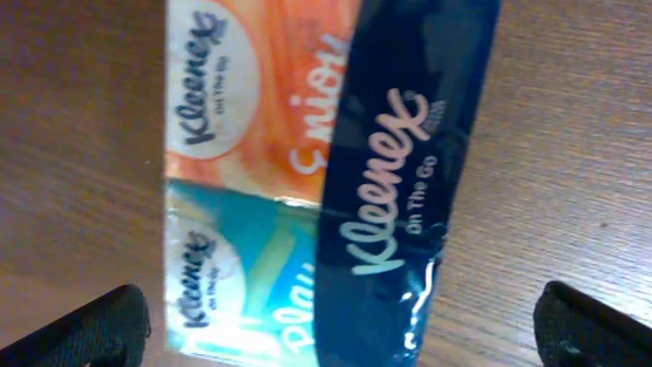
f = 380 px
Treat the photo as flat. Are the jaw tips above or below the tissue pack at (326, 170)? below
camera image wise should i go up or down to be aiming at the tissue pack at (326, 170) up
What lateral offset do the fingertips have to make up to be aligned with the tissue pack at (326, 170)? 4 millimetres to the left
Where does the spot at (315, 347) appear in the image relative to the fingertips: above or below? below
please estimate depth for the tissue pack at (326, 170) roughly 87 millimetres
